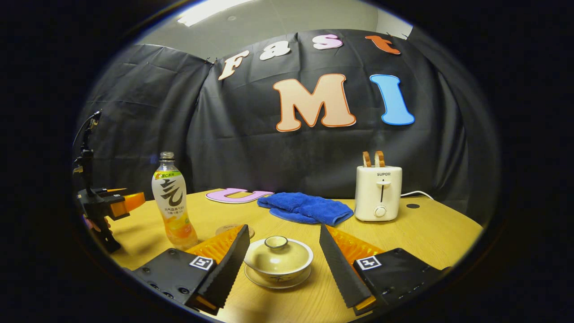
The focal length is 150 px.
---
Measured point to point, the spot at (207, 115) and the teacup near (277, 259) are 1136mm apart.
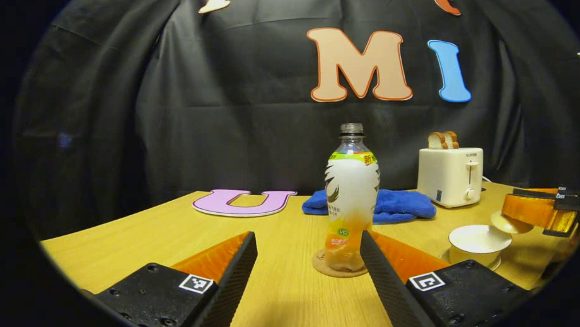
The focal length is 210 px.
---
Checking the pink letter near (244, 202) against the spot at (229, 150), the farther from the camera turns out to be the spot at (229, 150).
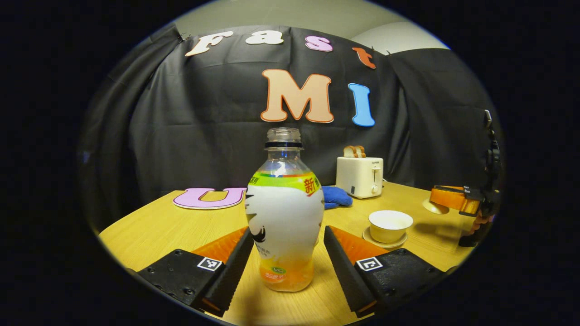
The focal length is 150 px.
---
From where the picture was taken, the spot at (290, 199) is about 91mm away.
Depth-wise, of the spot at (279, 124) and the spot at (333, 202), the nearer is the spot at (333, 202).
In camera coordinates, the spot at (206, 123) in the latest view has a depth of 601mm.
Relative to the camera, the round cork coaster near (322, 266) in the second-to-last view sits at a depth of 259mm.
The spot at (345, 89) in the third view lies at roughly 693mm from the camera.
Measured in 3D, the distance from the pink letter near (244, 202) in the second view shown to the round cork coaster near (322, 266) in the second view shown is 427mm.
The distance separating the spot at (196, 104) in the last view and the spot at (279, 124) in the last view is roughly 466mm.
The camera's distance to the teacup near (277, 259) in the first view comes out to 133mm.
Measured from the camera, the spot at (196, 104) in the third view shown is 569mm away.
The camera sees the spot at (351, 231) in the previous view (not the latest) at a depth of 234mm.
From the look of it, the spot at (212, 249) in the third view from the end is 86mm from the camera.
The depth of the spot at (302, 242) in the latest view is 97mm.
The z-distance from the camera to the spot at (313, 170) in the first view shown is 679mm.
